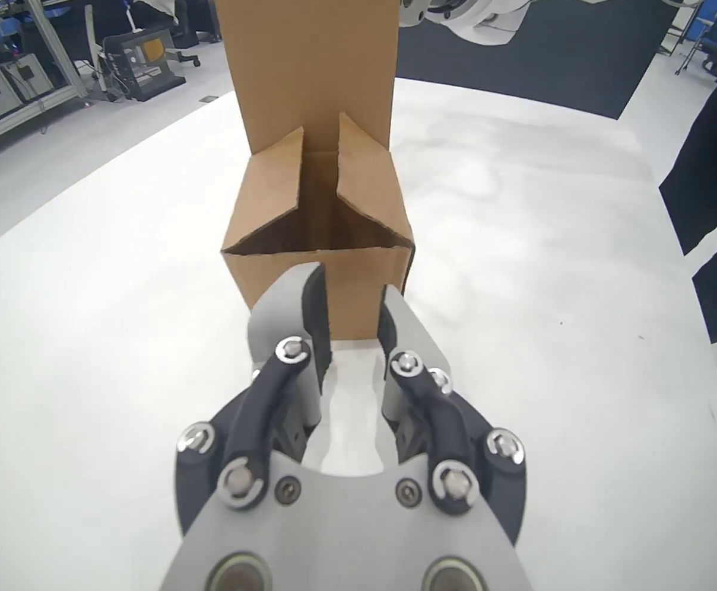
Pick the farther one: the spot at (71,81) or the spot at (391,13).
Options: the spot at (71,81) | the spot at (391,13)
the spot at (71,81)
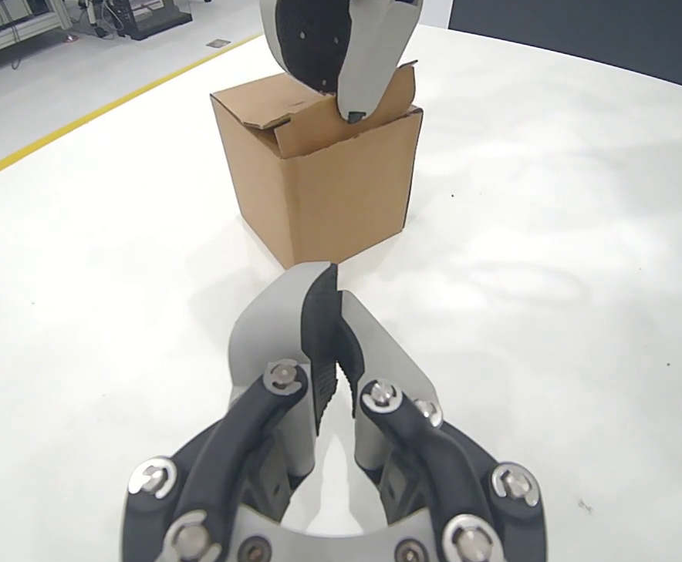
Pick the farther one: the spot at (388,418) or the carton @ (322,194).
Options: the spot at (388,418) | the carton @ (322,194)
the carton @ (322,194)
